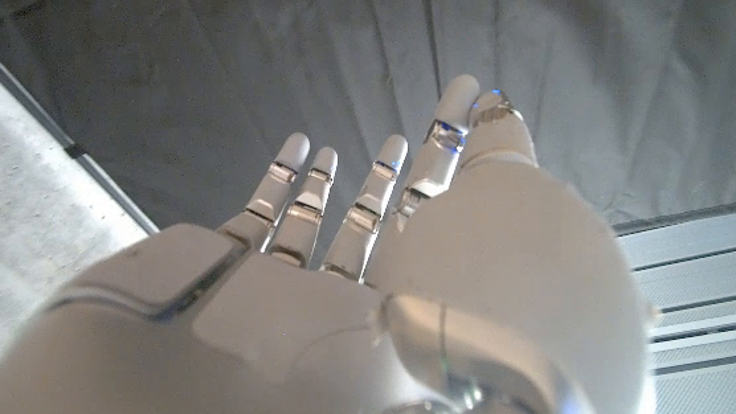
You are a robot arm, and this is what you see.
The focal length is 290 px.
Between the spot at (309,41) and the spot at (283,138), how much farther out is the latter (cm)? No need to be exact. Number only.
9
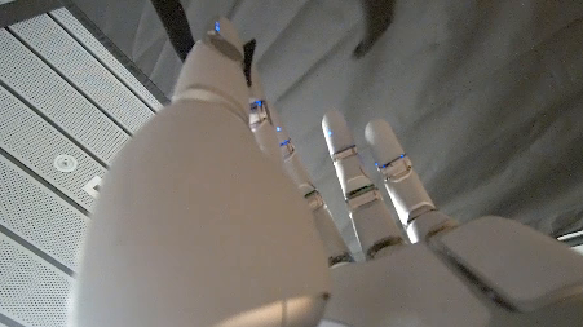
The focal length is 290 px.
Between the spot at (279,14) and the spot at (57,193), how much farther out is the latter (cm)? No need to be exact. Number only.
48
